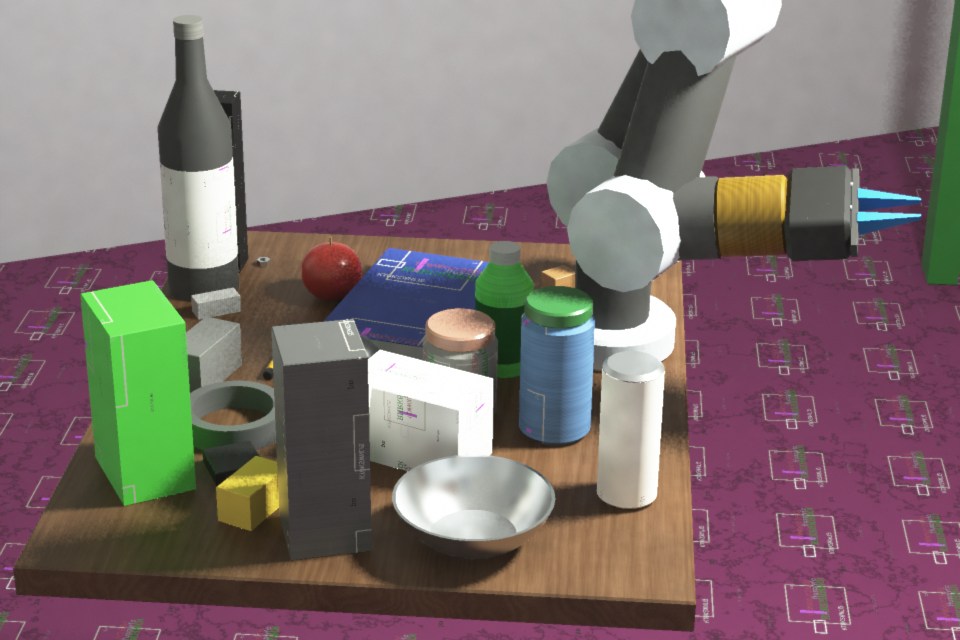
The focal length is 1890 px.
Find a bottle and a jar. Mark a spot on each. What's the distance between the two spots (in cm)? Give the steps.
Bottle: pixel (504, 302), depth ≈ 183.6 cm
Jar: pixel (556, 365), depth ≈ 171.2 cm
Gap across the image ≈ 7.4 cm
Depth gap = 183.6 - 171.2 = 12.4 cm
Total distance = √(gap across the image² + depth gap²) = √(7.4² + 12.4²) = 14.4 cm
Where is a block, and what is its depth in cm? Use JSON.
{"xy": [212, 351], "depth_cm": 182.7}
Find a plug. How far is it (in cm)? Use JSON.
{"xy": [227, 459], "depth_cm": 169.9}
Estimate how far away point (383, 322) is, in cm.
192.2
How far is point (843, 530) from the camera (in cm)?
331.3
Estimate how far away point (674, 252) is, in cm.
171.5
